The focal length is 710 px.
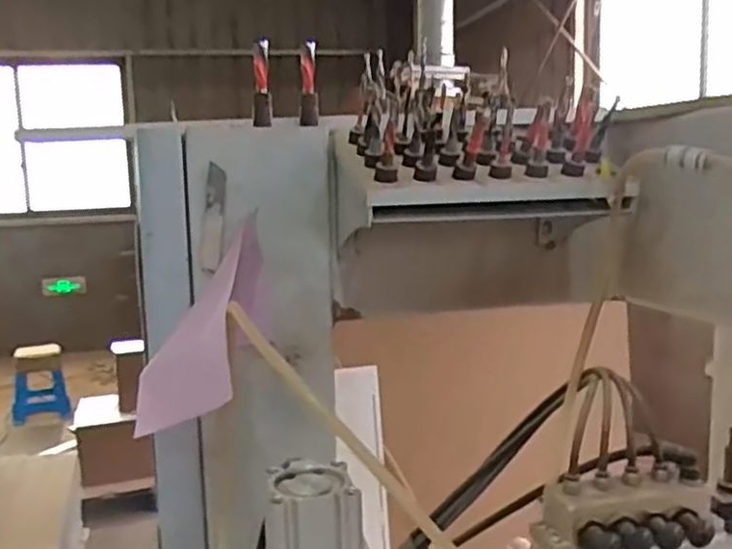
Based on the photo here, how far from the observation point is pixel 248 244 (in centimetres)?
67.5

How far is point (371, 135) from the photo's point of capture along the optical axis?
2.057ft

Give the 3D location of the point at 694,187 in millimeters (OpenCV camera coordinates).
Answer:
(315, -84, 690)

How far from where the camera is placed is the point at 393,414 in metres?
1.841

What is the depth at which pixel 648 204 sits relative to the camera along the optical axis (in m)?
0.741

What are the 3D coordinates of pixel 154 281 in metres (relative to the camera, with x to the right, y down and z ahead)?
(-0.208, 0.007, 0.686)

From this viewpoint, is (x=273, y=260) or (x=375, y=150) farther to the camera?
(x=273, y=260)

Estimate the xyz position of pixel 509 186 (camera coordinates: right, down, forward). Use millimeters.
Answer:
(124, -76, 617)

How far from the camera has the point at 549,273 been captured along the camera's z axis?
2.585 ft

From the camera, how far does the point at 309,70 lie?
746mm

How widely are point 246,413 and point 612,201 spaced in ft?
1.307

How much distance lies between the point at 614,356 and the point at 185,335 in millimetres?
1469

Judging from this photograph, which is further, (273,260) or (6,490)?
(6,490)

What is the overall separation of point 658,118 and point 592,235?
5.45 inches

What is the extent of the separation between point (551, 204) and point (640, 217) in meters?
0.163

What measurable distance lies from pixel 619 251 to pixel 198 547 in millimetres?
550

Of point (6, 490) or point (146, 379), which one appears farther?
point (6, 490)

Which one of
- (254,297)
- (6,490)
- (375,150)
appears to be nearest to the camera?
(375,150)

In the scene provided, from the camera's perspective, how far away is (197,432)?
0.704 metres

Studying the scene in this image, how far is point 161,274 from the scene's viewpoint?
68.5cm

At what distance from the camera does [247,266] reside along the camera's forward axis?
2.223ft

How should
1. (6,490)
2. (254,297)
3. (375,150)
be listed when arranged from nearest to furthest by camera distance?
(375,150), (254,297), (6,490)

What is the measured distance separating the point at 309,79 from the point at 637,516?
0.515 m
